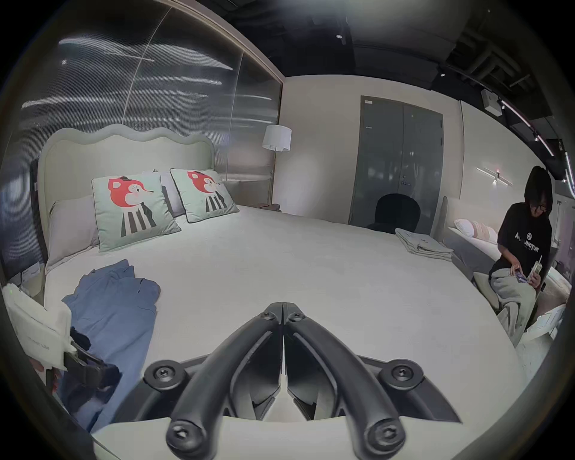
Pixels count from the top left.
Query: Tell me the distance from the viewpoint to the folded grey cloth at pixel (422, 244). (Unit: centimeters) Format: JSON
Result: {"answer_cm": 73.8}
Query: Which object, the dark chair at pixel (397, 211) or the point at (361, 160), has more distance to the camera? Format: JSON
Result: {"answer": "point at (361, 160)"}
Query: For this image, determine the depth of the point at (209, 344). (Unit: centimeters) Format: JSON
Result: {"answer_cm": 24.2}
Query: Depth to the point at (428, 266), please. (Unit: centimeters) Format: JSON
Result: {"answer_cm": 58.4}
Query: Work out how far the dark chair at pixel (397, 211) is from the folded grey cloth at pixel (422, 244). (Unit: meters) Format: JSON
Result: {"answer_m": 0.921}
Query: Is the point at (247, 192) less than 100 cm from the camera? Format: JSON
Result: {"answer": false}
